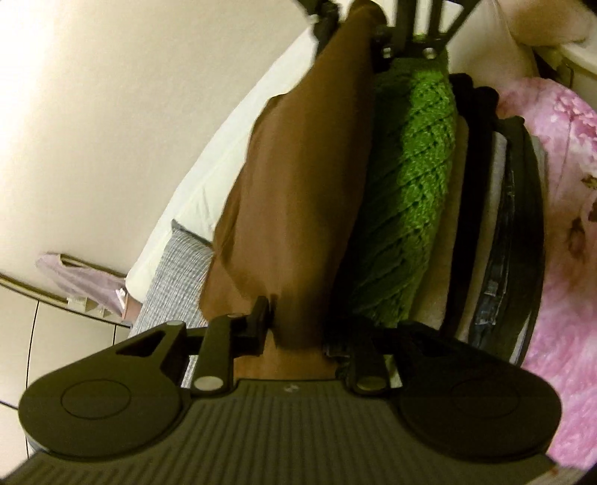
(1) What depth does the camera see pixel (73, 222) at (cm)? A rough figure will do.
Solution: 79 cm.
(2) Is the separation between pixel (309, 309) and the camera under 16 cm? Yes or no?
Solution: Yes.
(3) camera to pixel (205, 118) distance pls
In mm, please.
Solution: 598 mm.
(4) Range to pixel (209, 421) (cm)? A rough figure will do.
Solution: 5 cm.
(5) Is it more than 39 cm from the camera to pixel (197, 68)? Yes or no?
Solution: Yes.
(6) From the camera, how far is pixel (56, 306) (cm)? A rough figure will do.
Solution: 133 cm.
